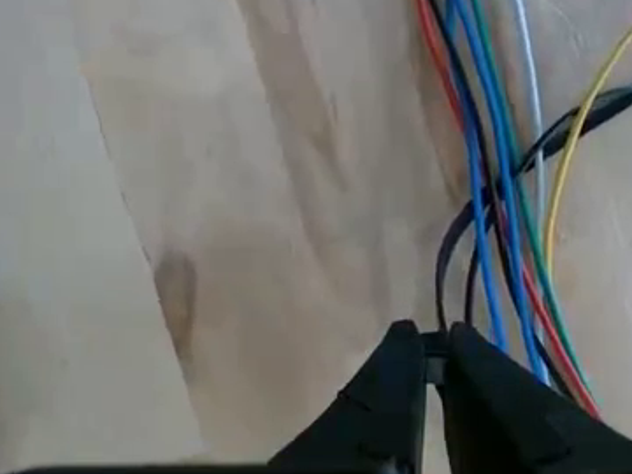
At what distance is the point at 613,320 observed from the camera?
0.556 ft

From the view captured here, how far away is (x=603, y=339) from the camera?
16.9 centimetres

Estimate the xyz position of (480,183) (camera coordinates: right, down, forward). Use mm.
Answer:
(50, -16, 168)

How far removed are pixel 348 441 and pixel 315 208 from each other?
10.8cm

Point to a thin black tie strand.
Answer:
(441,280)

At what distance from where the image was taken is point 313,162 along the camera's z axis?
0.165 metres

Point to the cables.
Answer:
[494,144]

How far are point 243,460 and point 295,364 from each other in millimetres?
30

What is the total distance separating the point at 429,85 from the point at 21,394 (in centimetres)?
14.1

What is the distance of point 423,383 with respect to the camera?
3.10 inches

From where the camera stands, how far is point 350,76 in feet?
0.550

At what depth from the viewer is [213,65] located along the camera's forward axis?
0.165m

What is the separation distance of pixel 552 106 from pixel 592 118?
0.56 inches

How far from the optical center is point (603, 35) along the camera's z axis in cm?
17.5

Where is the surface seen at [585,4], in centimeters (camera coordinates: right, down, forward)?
(8.6, -7.5, 17.5)

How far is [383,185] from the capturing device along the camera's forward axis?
0.546 feet
